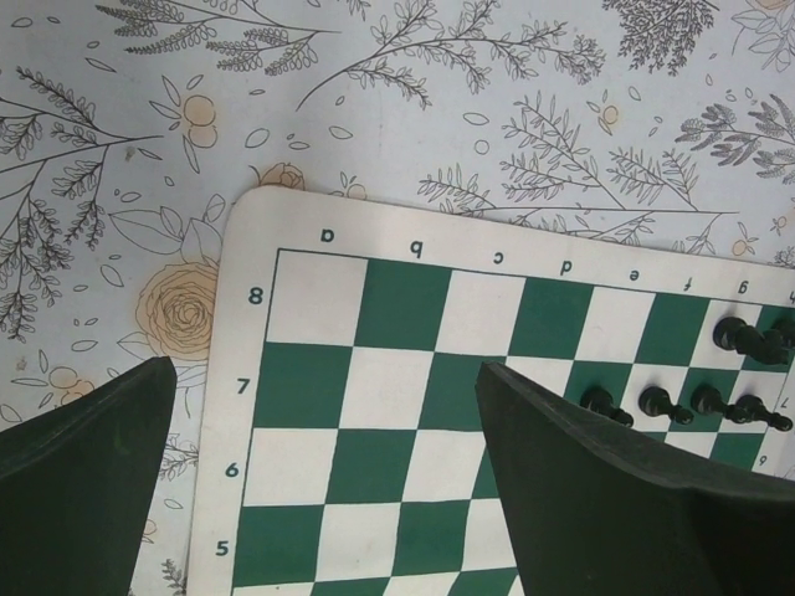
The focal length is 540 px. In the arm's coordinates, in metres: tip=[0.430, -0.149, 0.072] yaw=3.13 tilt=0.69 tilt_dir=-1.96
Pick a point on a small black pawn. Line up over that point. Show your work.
Small black pawn: pixel (748, 402)
Where the gripper would land: (283, 315)
Gap right in the image ≈ 0.254 m
Gap up in the image ≈ -0.068 m
Image right, in the arm's axes = (cos(yaw), sin(yaw)) = (cos(3.13), sin(3.13)) = (-1.000, 0.012)
Image up, in the arm's axes = (-sin(yaw), cos(yaw)) = (-0.012, -1.000)
Move = gap right × image right + gap up × image up = 0.254 × (-1.000, 0.012) + (-0.068) × (-0.012, -1.000) = (-0.253, 0.071) m
New position = tip + move = (0.430, -0.149) + (-0.253, 0.071) = (0.177, -0.078) m
Distance to move = √((-0.253)² + 0.071²) = 0.263 m
Already lined up (within 0.02 m)? 0.263 ≥ 0.02, so no
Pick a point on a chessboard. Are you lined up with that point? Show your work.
Chessboard: pixel (378, 297)
Where the gripper would land: (283, 315)
Gap right in the image ≈ 0.039 m
Gap up in the image ≈ 0.004 m
Image right, in the arm's axes = (cos(yaw), sin(yaw)) = (cos(3.13), sin(3.13)) = (-1.000, 0.012)
Image up, in the arm's axes = (-sin(yaw), cos(yaw)) = (-0.012, -1.000)
Move = gap right × image right + gap up × image up = 0.039 × (-1.000, 0.012) + 0.004 × (-0.012, -1.000) = (-0.039, -0.004) m
New position = tip + move = (0.430, -0.149) + (-0.039, -0.004) = (0.391, -0.153) m
Distance to move = √((-0.039)² + (-0.004)²) = 0.039 m
Lined up (within 0.02 m)? 0.039 ≥ 0.02, so no
